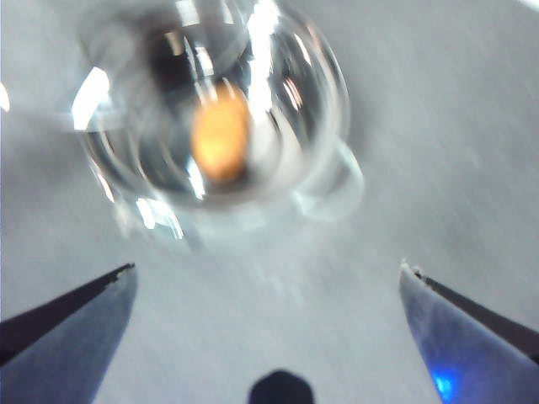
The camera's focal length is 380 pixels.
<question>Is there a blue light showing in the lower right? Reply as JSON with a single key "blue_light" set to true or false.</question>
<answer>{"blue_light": true}</answer>
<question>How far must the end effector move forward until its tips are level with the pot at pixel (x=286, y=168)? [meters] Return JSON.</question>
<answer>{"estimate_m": 0.301}</answer>
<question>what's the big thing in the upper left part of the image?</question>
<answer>a shiny, see-through round container</answer>
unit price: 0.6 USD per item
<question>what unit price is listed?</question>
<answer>The listed unit price is 0.6 USD per item.</answer>
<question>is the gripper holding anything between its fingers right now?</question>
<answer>No, there's nothing between the fingers.</answer>
